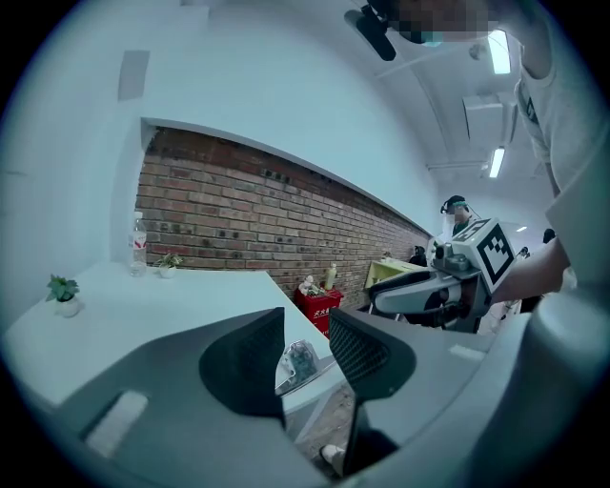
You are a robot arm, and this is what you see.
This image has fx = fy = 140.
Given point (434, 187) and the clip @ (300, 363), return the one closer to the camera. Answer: the clip @ (300, 363)
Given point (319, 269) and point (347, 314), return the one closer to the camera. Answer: point (347, 314)
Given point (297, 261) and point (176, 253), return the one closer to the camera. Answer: point (176, 253)
